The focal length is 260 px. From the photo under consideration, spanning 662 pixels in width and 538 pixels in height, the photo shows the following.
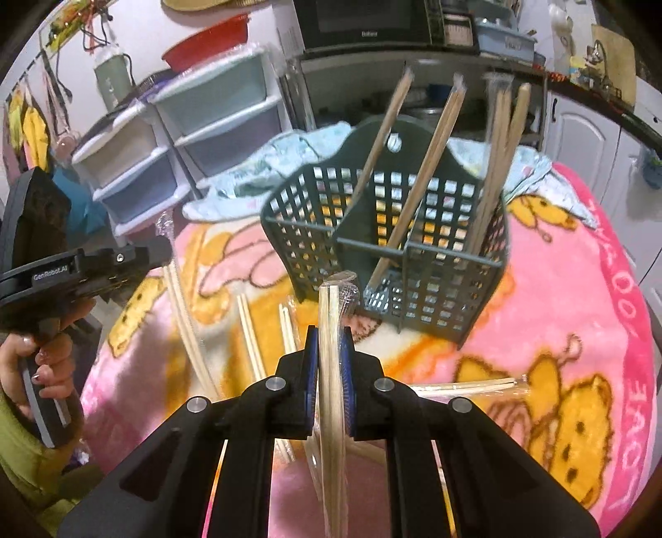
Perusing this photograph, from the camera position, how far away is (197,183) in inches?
27.57

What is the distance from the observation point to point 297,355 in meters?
0.097

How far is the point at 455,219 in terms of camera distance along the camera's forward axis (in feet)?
0.619

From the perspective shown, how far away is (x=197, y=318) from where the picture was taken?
0.281 meters

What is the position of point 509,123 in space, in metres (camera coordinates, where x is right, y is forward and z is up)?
(0.115, 0.110, 0.094)

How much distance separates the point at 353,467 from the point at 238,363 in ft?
0.482

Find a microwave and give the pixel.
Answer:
(364,20)

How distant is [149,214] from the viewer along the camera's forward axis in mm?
669

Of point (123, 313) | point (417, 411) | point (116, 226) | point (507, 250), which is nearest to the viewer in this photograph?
point (417, 411)

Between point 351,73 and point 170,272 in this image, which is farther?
point 351,73

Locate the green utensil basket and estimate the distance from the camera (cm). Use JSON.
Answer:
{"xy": [413, 289], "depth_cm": 17.5}

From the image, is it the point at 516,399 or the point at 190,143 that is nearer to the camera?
the point at 516,399

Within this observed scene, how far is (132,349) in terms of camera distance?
266 mm

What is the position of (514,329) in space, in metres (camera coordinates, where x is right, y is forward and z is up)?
(0.176, 0.188, -0.054)

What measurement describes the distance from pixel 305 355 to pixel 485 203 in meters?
0.156

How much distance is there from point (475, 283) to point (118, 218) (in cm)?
99.6

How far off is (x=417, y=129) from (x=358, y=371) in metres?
0.161

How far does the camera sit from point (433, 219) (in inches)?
7.90

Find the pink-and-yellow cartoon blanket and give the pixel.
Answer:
(579, 331)

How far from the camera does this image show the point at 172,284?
15.7 centimetres
